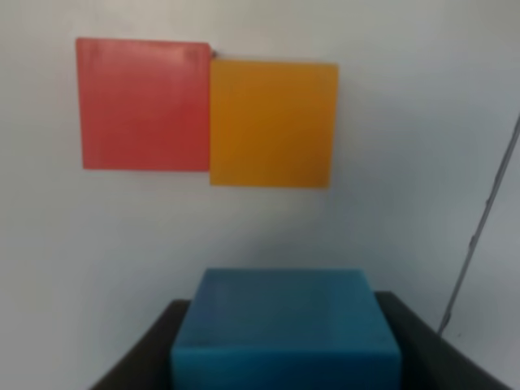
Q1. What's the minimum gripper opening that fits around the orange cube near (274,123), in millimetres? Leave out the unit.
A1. 40

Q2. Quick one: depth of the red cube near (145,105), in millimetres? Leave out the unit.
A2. 155

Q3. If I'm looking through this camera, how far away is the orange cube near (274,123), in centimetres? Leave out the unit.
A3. 15.7

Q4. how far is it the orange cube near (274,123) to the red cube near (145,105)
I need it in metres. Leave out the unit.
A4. 0.041

